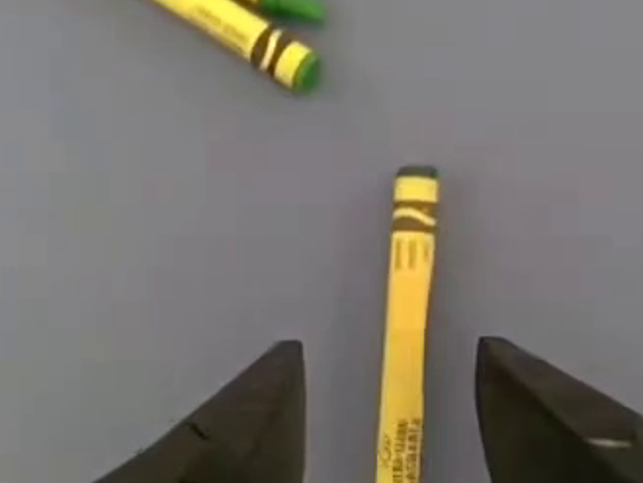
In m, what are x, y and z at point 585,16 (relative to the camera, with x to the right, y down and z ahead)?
(0.056, -0.048, 0.137)

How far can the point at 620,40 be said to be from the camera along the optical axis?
13.5 cm

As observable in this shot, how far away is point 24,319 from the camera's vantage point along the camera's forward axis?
0.463ft

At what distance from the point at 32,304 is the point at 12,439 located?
1.17 inches

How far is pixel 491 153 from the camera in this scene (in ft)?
0.443

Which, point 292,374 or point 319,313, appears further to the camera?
point 319,313

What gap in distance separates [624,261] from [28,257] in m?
0.128

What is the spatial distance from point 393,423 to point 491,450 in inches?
1.07

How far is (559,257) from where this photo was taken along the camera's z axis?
131 mm

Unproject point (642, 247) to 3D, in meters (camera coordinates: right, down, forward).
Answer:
(0.066, 0.001, 0.130)

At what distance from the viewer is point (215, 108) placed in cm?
14.2

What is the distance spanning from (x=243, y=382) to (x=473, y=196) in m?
0.070

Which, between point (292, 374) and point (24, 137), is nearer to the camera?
point (292, 374)

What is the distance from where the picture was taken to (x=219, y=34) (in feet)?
0.450

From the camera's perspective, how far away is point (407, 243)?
0.409 ft

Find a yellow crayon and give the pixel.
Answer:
[399,382]

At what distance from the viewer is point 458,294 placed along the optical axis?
0.434 feet
